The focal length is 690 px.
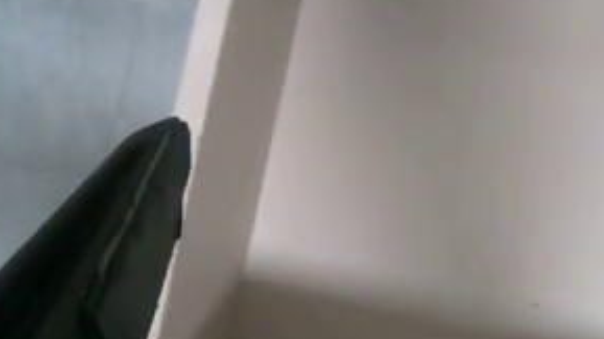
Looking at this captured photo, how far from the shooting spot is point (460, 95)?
0.487 m

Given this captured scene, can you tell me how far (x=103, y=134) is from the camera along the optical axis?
94.8 centimetres

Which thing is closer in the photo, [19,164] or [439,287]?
[439,287]

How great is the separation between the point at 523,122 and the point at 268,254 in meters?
0.209

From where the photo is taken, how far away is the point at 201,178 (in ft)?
1.320

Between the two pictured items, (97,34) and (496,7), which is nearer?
(496,7)

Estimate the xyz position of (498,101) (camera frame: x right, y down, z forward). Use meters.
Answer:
(0.142, -0.049, 0.480)

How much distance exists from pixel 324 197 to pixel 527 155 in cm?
15.0

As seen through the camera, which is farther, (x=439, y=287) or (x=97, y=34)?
(x=97, y=34)

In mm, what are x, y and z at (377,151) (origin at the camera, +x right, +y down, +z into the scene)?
(56, -13, 500)

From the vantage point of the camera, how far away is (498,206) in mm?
479

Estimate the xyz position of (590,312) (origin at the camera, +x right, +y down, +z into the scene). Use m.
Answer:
(0.203, 0.101, 0.459)

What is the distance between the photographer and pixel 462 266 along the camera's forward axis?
1.585 ft

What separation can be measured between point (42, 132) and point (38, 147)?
0.80 inches

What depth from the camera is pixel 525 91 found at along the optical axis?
18.72 inches

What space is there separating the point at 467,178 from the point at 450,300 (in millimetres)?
88

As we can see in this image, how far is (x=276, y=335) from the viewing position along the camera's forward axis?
1.663ft

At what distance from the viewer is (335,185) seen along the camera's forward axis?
50.5cm

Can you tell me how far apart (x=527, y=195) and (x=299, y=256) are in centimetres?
17.1

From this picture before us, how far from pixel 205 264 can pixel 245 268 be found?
0.078 m

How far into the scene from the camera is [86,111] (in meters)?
0.960
